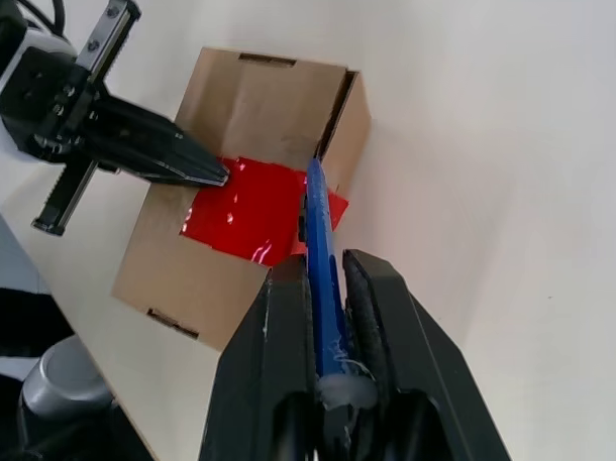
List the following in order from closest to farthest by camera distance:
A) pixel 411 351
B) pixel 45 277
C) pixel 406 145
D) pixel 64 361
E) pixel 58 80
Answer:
pixel 411 351, pixel 58 80, pixel 406 145, pixel 45 277, pixel 64 361

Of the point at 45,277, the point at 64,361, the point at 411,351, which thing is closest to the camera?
the point at 411,351

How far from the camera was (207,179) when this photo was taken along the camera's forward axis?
19.0 cm

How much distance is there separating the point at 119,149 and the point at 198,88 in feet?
0.198

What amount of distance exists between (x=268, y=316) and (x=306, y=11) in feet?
0.877

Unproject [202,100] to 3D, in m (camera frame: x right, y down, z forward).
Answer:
(-0.057, -0.071, 0.213)

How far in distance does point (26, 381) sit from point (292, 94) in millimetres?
416

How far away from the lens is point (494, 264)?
0.213 m

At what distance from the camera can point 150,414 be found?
0.869 ft

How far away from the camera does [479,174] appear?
222mm

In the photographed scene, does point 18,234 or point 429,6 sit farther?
point 18,234

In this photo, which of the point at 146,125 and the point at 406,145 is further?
the point at 406,145

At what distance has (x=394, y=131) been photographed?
24.1cm

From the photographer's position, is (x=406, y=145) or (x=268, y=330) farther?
(x=406, y=145)

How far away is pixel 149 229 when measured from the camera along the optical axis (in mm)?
209

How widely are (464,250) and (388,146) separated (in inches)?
2.99

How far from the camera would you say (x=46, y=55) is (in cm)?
16.6

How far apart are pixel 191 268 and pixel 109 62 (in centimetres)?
10.8

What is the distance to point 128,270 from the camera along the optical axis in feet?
0.687

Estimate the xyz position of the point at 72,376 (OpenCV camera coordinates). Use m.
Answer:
(-0.242, 0.151, 0.403)

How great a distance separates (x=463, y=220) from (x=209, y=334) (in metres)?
0.148

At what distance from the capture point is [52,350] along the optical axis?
0.415 m

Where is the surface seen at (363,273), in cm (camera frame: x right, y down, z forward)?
(1.1, 0.8, 7.9)
